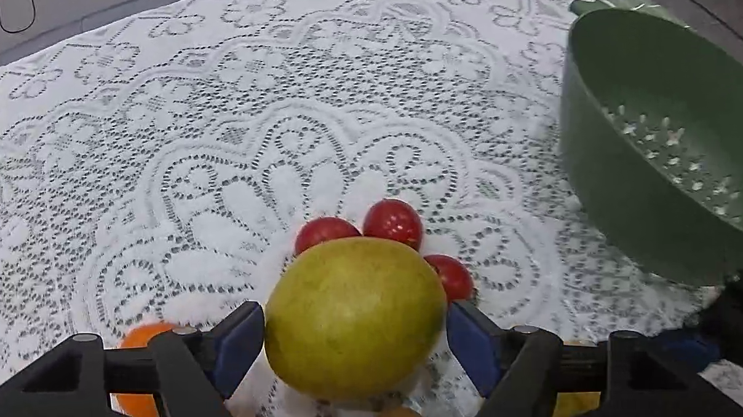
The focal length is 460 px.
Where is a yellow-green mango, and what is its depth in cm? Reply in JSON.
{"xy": [353, 315], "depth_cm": 14.5}
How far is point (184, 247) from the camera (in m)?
0.228
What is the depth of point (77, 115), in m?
0.293
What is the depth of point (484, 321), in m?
0.123
